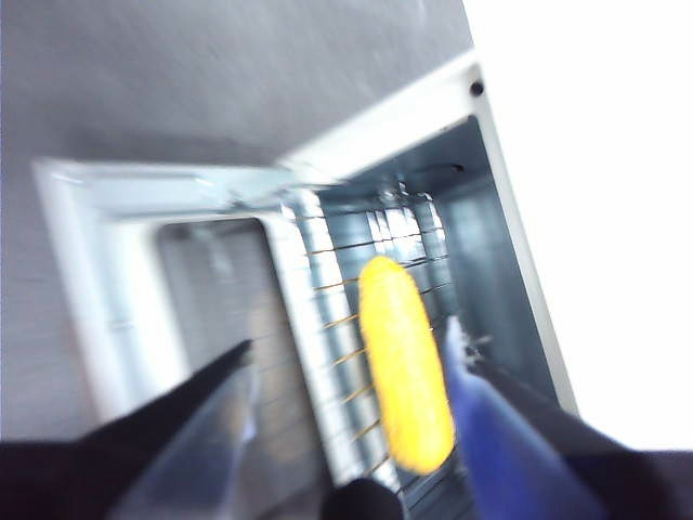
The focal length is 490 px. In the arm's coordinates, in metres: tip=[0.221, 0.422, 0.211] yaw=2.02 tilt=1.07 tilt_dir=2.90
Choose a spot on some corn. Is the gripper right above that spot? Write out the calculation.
Corn: at (406, 374)
Spot straight below the gripper: (64, 395)
Gap right in the picture ≈ 0.157 m
Gap up in the picture ≈ 0.020 m
Picture right, in the arm's axes = (cos(yaw), sin(yaw)) = (cos(2.02), sin(2.02)) = (-0.434, 0.901)
Picture up, in the arm's axes = (-sin(yaw), cos(yaw)) = (-0.901, -0.434)
Move = gap right · picture right + gap up · picture up = 0.157 · (-0.434, 0.901) + 0.020 · (-0.901, -0.434) = (-0.086, 0.133) m
Target = tip + move = (0.221, 0.422) + (-0.086, 0.133) = (0.135, 0.555) m
Distance to move = √((-0.086)² + 0.133²) = 0.158 m
Lined up (within 0.02 m)? 0.158 ≥ 0.02, so no
